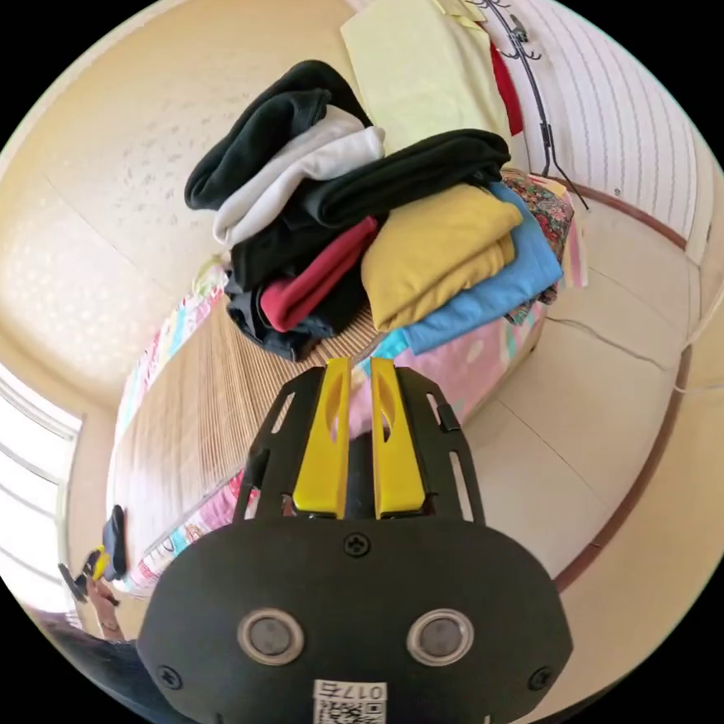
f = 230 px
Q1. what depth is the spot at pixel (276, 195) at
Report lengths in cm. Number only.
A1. 25.1

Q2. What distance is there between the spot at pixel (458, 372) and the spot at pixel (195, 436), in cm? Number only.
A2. 67.1

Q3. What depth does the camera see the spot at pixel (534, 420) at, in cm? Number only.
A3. 74.4

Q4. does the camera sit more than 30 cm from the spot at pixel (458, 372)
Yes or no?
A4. yes

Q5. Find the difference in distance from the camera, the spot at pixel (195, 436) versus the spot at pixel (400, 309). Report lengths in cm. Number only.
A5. 18.2

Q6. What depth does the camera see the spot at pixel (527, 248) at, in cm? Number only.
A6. 28.2

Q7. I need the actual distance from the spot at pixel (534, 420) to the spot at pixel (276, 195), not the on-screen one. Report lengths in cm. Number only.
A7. 102.5

